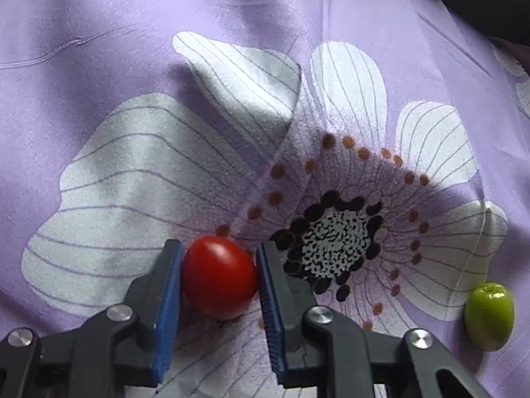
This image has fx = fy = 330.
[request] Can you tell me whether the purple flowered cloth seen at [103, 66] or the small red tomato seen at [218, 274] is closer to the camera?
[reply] Going with the small red tomato.
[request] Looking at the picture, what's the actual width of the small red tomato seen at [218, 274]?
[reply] I'd estimate 2.8 centimetres.
